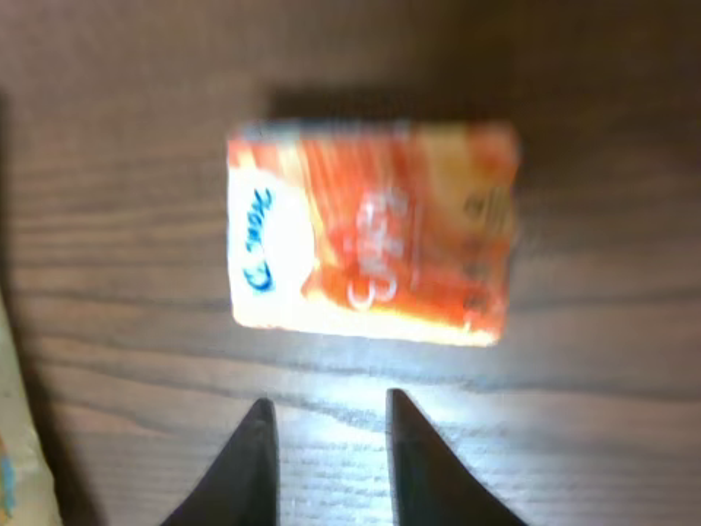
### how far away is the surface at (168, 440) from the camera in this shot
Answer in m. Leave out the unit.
0.183

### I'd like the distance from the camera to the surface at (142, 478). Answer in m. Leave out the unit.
0.191

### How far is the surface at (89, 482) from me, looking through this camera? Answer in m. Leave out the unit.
0.198

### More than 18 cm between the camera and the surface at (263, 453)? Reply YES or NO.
NO.

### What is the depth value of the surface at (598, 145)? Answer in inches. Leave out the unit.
5.1

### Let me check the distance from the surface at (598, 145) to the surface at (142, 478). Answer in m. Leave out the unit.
0.204

